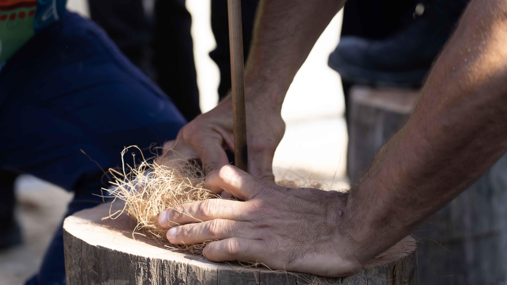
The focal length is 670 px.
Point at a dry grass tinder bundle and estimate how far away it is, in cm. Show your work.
Location: (163, 193)
Edge pixels: (103, 188), (320, 187)
Size in pixels = √((320 − 103)² + (188 − 187)²) = 217 px
Physical size ≈ 19.0 cm
Distance from the camera = focal length × physical size / size in pixels = 670 × 19.0 / 217 = 58.7 cm
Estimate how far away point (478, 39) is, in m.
0.42
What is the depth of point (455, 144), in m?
0.43
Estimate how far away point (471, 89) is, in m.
0.42
